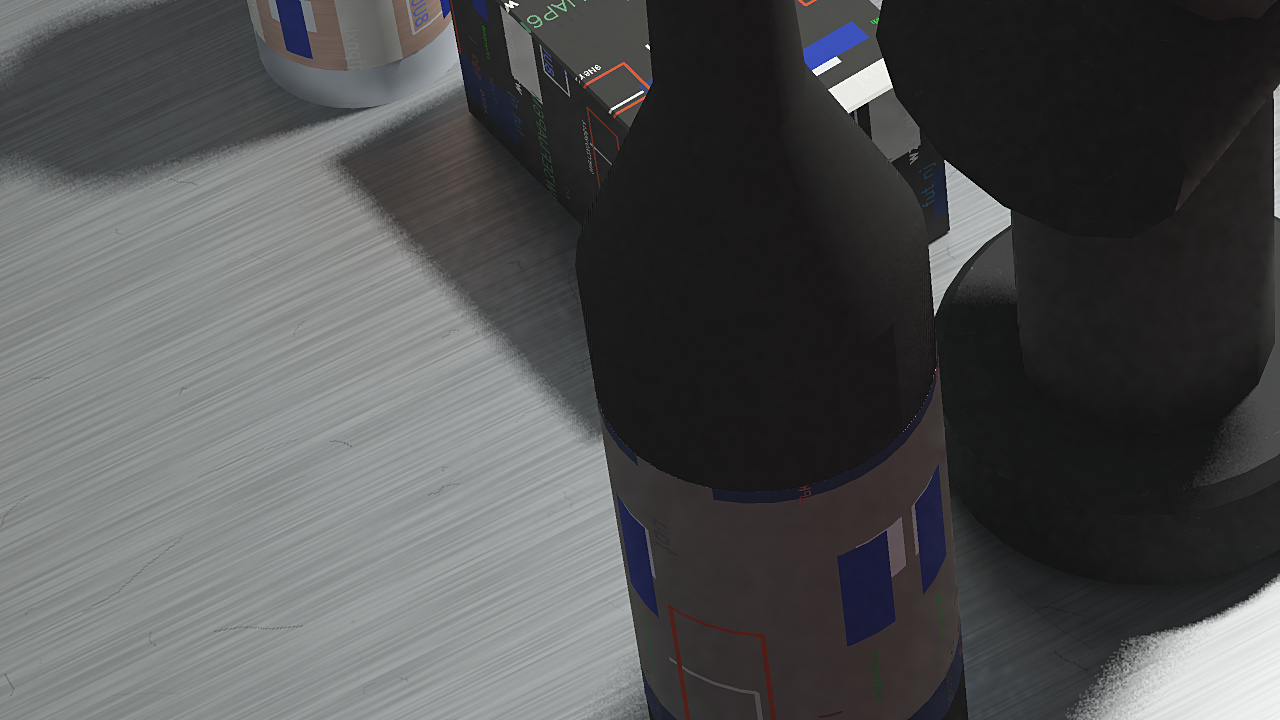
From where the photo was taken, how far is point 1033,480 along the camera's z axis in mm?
1214

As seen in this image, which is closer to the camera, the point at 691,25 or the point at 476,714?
the point at 691,25

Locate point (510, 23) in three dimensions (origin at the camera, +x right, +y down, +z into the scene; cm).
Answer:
(-3.4, -8.8, 129.5)

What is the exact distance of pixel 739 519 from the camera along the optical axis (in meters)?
1.077

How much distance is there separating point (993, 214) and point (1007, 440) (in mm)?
113

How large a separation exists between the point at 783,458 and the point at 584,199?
26.6 centimetres

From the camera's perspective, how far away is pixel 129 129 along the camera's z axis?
1.369 m

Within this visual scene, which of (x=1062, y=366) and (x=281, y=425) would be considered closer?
(x=1062, y=366)

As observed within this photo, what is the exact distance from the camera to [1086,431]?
48.02 inches

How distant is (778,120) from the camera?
1.018 metres

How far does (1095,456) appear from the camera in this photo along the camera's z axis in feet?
3.984

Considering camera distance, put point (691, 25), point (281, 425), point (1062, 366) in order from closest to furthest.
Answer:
1. point (691, 25)
2. point (1062, 366)
3. point (281, 425)

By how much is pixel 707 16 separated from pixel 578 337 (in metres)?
0.319

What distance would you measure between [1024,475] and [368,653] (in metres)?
0.170

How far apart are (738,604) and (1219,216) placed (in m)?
0.158

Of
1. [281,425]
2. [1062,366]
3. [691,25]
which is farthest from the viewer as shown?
[281,425]

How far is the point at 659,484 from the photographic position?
1080 mm

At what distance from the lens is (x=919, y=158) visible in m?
1.286

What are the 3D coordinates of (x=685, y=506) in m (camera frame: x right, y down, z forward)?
(0.010, 0.032, 1.080)

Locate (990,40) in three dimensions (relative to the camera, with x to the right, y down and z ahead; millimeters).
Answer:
(79, -72, 1114)

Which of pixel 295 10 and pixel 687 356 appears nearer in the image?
pixel 687 356

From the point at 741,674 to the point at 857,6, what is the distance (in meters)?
0.230

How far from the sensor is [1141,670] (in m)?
1.214
